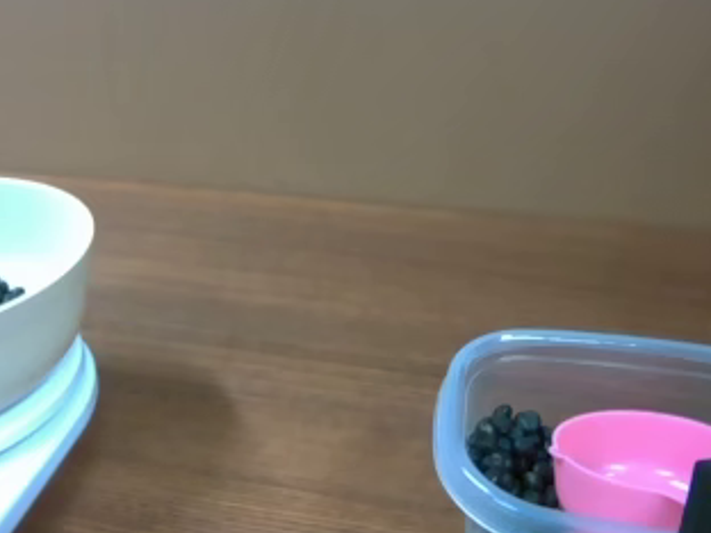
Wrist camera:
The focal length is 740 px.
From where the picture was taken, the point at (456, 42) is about 56.5 centimetres away.
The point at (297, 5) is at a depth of 57.1 centimetres.
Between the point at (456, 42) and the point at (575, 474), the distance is 38.0 centimetres.
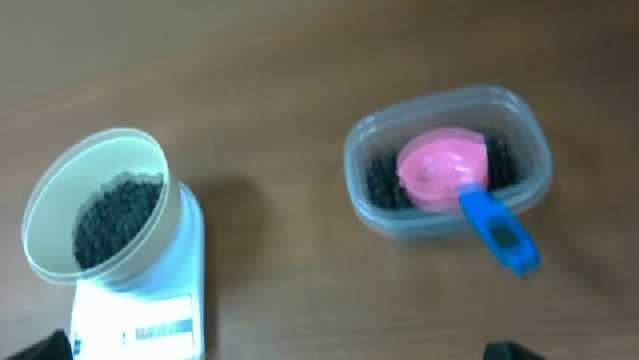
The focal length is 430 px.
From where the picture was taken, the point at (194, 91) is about 61.6 centimetres away.
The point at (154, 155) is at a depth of 44.9 centimetres.
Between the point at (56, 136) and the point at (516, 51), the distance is 65.0 centimetres.
